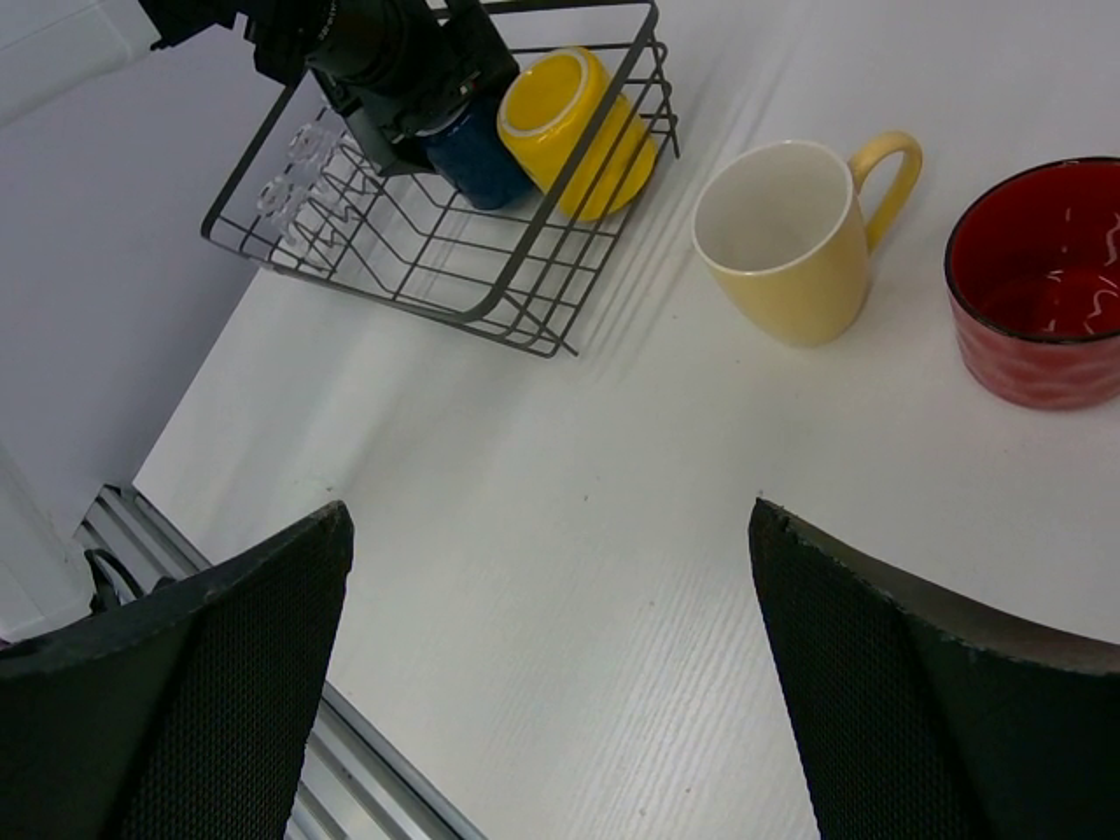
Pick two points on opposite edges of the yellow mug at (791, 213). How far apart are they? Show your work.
Physical span: about 9.0 cm
Opposite edges: (713, 180), (872, 249)
Span in the image = sqrt((872 - 713)^2 + (249 - 180)^2) = 173 px
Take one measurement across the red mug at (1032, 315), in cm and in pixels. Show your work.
Physical span: about 10.9 cm
Opposite edges: (1032, 168), (1032, 406)
Span in the image = 406 - 168 = 238 px
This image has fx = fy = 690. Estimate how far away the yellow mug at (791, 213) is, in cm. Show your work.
Distance = focal length * physical span / span in the image = 690 * 9.0 / 173 = 35.9 cm
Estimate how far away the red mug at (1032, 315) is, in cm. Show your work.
Distance = focal length * physical span / span in the image = 690 * 10.9 / 238 = 31.6 cm
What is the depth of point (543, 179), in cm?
48.8
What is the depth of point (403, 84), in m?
0.471
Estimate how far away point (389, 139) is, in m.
0.513
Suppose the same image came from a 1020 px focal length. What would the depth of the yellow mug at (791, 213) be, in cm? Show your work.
Distance = focal length * physical span / span in the image = 1020 * 9.0 / 173 = 53.1 cm
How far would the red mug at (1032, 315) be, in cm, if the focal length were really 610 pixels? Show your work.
Distance = focal length * physical span / span in the image = 610 * 10.9 / 238 = 27.9 cm
